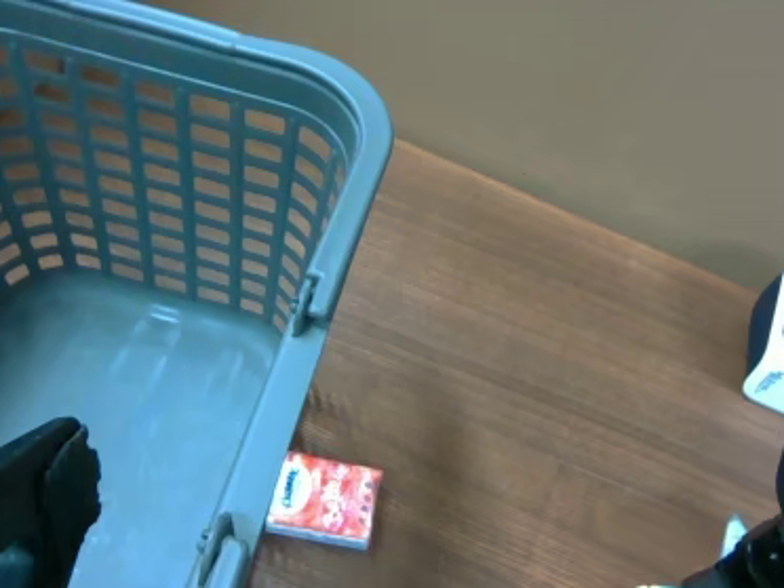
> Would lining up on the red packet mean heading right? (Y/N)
N.
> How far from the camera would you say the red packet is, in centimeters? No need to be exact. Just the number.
47
